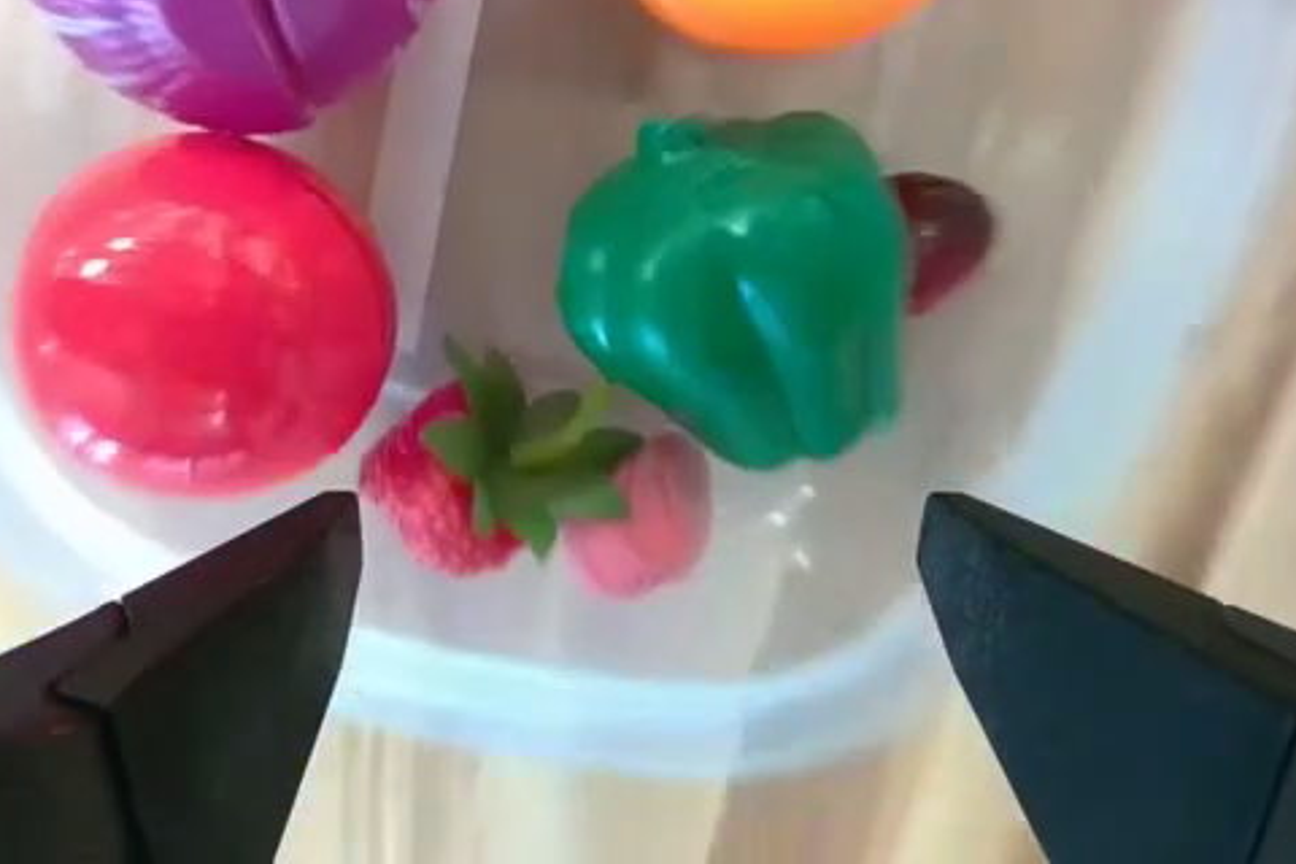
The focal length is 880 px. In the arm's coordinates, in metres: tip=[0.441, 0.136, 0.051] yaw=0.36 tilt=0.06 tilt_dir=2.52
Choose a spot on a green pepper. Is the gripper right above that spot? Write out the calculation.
Green pepper: at (738, 284)
Where the gripper would land: (652, 438)
Gap right in the picture ≈ 0.009 m
Gap up in the picture ≈ 0.031 m
Picture right, in the arm's axes = (cos(yaw), sin(yaw)) = (cos(0.36), sin(0.36)) = (0.936, 0.352)
Picture up, in the arm's axes = (-sin(yaw), cos(yaw)) = (-0.352, 0.936)
Move = gap right × picture right + gap up × picture up = 0.009 × (0.936, 0.352) + 0.031 × (-0.352, 0.936) = (-0.002, 0.032) m
New position = tip + move = (0.441, 0.136) + (-0.002, 0.032) = (0.439, 0.168) m
Distance to move = √((-0.002)² + 0.032²) = 0.032 m
Lined up (within 0.02 m)? 0.032 ≥ 0.02, so no
